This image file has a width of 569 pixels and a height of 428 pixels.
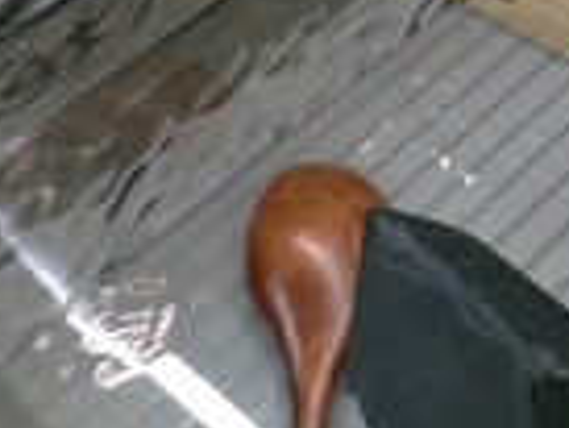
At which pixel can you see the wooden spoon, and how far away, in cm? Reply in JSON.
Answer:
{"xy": [305, 392], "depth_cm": 23.5}

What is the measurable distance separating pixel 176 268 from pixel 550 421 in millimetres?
197

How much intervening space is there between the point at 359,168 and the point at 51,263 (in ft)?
0.338

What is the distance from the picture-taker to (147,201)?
256mm

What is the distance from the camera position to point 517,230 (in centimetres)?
28.1

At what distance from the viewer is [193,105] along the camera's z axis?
24.5 centimetres

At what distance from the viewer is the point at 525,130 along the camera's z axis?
0.997 ft

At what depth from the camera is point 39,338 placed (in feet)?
0.813

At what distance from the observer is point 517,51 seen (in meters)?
0.324

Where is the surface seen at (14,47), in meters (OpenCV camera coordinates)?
(-0.066, -0.041, 0.213)

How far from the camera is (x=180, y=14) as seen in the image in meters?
0.260

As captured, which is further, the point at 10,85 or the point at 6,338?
the point at 6,338

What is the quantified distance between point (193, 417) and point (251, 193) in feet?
0.248

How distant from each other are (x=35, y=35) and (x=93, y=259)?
0.225 ft

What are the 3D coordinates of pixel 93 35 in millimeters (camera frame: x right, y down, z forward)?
(-50, -47, 234)

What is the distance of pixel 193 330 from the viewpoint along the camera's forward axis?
0.253 metres
